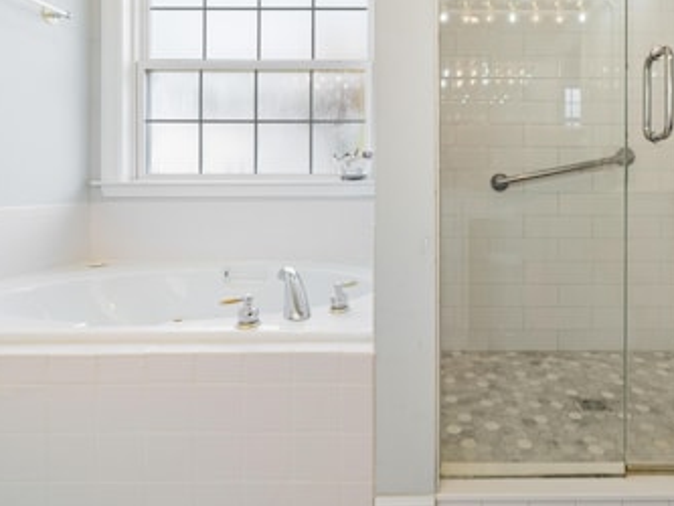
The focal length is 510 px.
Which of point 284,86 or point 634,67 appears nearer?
point 634,67

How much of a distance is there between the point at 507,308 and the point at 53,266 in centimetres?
180

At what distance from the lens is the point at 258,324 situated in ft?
4.34

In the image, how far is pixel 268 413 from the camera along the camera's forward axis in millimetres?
1251

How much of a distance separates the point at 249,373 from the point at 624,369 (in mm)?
1192

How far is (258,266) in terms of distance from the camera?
2204 millimetres

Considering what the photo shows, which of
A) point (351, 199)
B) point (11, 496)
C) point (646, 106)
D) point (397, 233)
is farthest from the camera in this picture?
point (351, 199)

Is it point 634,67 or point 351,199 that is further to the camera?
point 351,199

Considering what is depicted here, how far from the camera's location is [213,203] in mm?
2381

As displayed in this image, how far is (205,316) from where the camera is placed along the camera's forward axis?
219cm

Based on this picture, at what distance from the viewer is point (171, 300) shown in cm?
222

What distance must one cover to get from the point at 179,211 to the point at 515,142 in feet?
4.86

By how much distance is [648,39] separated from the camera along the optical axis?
5.38 feet

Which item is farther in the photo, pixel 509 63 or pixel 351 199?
pixel 351 199

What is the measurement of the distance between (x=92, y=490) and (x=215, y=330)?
1.40 feet

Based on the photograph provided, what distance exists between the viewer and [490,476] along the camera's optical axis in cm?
125

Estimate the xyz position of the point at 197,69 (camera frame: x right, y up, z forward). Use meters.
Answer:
(-0.62, 0.86, 2.45)

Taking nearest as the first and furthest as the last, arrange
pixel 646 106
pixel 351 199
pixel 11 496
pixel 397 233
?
pixel 397 233
pixel 11 496
pixel 646 106
pixel 351 199

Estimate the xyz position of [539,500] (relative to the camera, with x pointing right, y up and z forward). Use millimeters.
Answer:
(471, -561, 1179)

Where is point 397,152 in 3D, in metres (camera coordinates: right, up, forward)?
(0.14, 0.23, 1.12)

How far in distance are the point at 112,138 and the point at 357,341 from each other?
68.4 inches

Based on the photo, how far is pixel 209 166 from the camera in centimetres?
252

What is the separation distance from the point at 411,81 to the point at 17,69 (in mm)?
1672
